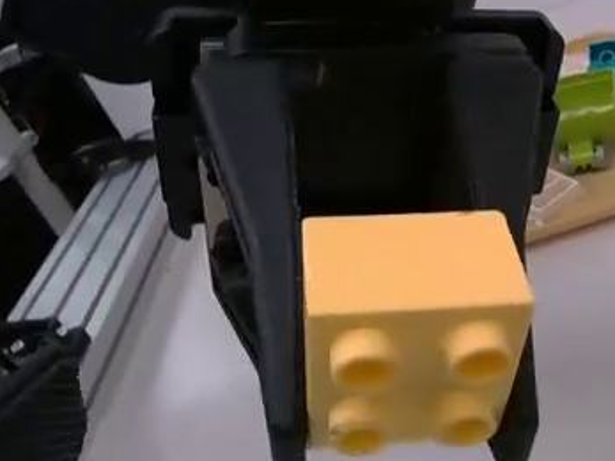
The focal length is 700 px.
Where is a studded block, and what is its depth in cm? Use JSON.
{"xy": [417, 325], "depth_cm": 9.6}
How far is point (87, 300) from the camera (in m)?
0.58
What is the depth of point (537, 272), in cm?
45.5
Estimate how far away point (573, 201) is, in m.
0.49
